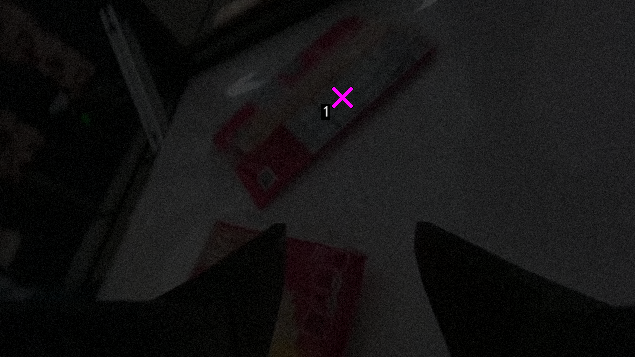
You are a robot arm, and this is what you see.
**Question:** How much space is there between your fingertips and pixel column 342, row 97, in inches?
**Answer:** 5.1 in

